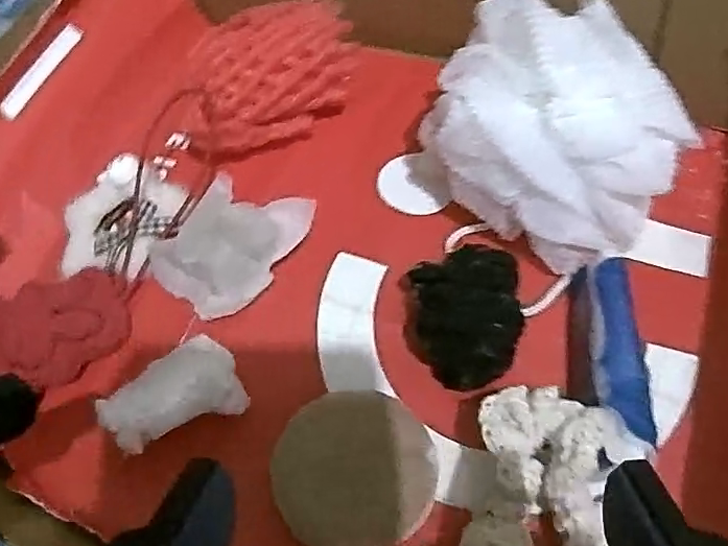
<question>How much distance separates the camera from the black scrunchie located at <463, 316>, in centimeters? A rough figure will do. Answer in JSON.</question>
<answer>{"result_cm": 20}</answer>
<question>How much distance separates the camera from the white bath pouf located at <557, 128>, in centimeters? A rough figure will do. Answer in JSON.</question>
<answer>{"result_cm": 20}</answer>
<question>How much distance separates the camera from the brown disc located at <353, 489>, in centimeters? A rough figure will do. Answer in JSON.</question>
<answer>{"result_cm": 19}</answer>
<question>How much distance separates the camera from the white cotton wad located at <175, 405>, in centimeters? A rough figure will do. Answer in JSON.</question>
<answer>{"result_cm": 19}</answer>
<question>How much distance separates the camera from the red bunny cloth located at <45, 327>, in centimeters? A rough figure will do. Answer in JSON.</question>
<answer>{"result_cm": 21}</answer>
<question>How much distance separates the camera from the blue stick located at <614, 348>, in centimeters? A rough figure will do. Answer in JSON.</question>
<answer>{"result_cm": 20}</answer>
